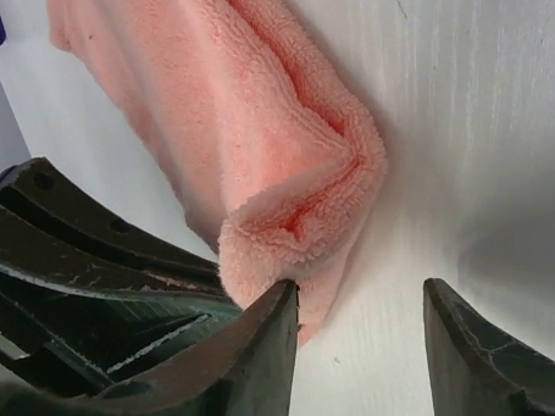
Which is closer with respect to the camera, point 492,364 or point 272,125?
point 492,364

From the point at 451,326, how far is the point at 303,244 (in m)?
0.064

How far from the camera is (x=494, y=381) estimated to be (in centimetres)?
7.2

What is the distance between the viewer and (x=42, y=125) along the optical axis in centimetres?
53.8

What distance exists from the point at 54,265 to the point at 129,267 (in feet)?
0.083

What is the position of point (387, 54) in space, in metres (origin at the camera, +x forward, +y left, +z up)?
(0.138, -0.029, 0.041)

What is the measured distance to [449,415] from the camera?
9.8 cm

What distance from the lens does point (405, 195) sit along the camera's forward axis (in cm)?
15.2

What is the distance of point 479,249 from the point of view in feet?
0.442

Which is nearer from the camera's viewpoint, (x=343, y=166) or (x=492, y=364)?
(x=492, y=364)

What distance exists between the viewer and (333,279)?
174mm

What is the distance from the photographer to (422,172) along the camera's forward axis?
0.467ft

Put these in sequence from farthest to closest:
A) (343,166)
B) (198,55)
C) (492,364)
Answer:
1. (198,55)
2. (343,166)
3. (492,364)

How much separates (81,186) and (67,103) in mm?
95

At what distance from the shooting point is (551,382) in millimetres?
69

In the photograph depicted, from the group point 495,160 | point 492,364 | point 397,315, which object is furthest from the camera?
point 397,315

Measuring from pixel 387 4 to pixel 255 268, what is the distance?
82 millimetres

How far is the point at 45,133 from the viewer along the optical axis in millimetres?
542

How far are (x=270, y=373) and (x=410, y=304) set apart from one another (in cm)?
8.0

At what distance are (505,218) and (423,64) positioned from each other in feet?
0.144

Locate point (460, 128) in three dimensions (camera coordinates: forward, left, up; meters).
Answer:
(0.126, -0.045, 0.020)

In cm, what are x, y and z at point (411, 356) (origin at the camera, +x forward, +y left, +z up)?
(18.0, -4.7, -5.3)

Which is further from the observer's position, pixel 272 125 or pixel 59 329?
pixel 59 329
